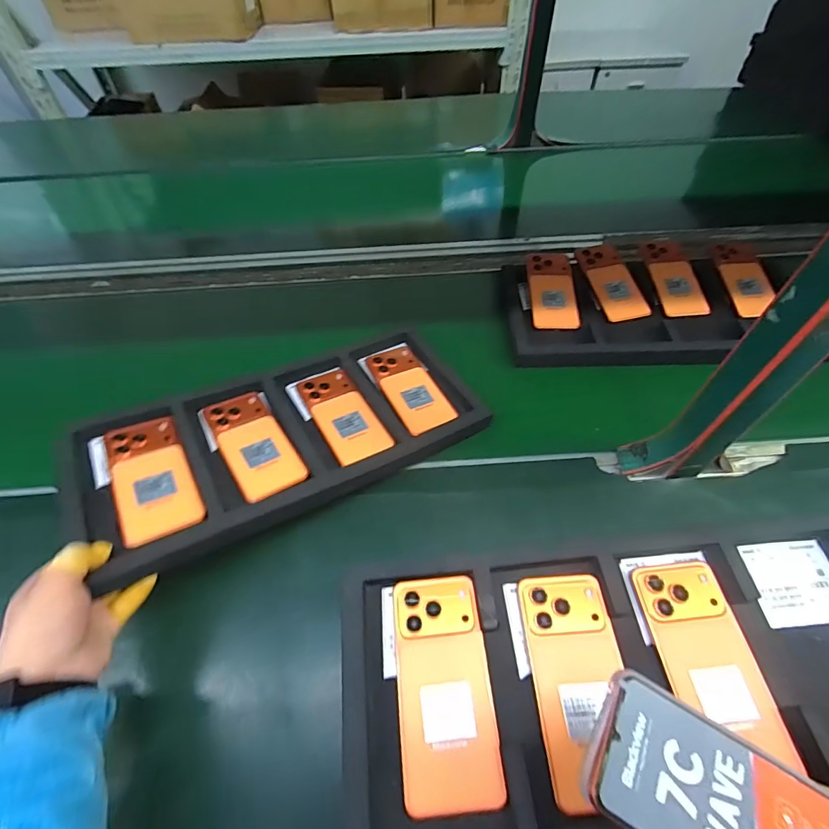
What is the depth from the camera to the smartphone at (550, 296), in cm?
73.0
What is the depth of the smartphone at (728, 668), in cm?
36.1
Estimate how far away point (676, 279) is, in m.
0.736
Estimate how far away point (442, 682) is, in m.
0.349
